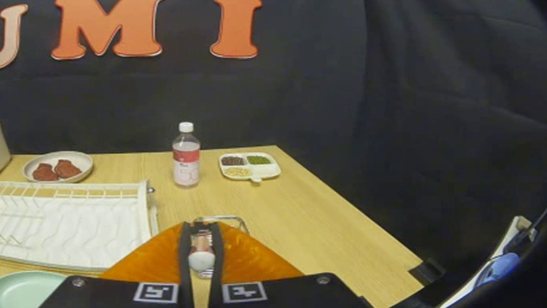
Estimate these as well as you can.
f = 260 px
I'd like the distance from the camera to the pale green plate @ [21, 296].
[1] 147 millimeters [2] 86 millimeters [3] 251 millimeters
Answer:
1
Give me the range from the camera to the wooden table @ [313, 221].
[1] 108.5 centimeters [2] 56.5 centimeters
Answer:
2
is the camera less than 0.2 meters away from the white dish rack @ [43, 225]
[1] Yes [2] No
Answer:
2
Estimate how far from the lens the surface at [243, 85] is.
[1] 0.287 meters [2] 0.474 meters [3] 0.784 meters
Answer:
3
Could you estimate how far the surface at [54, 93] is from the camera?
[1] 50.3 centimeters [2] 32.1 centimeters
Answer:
1
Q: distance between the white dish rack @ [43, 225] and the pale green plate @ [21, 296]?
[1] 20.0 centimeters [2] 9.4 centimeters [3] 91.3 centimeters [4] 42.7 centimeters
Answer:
1
